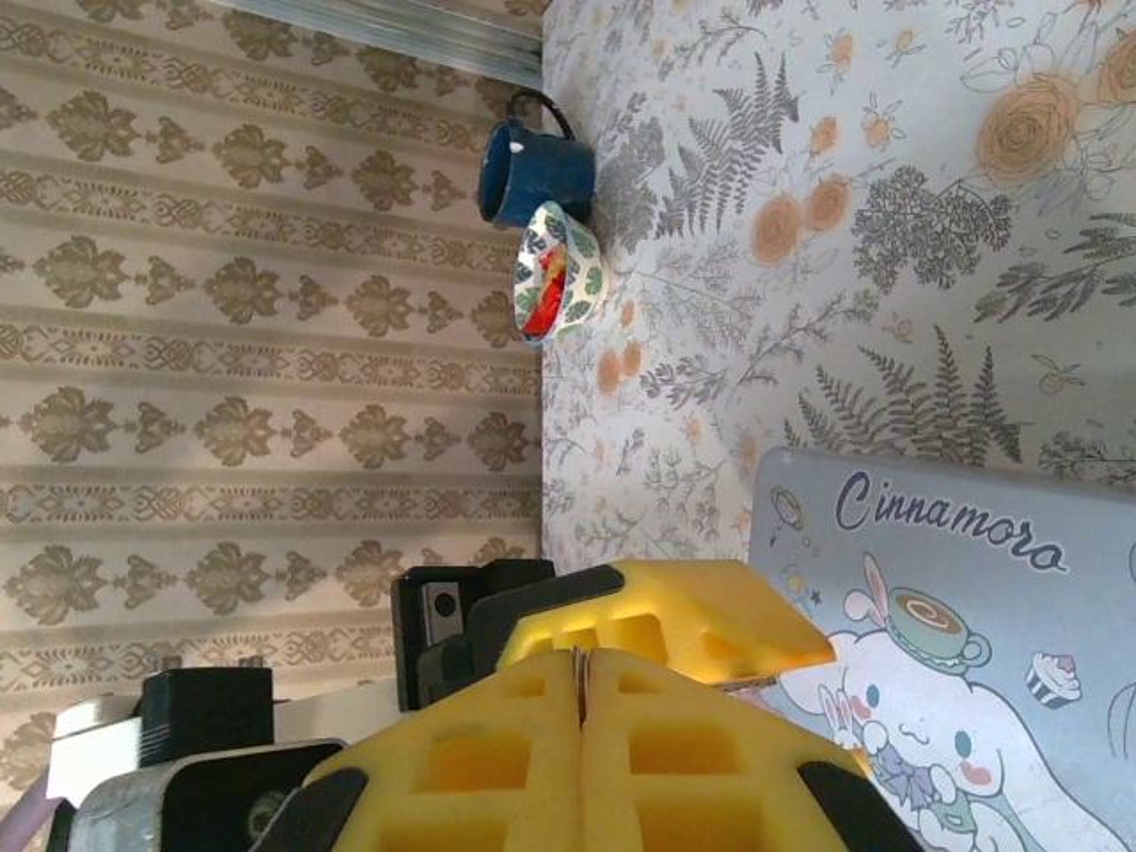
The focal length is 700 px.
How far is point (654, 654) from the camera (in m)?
0.130
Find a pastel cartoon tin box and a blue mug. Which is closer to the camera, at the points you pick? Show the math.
Pastel cartoon tin box: at (971, 595), depth ≈ 21.1 cm
Blue mug: at (529, 167), depth ≈ 59.4 cm
Comparison: 21.1 < 59.4
Closer: pastel cartoon tin box
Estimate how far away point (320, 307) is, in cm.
71.8
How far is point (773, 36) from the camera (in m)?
0.419
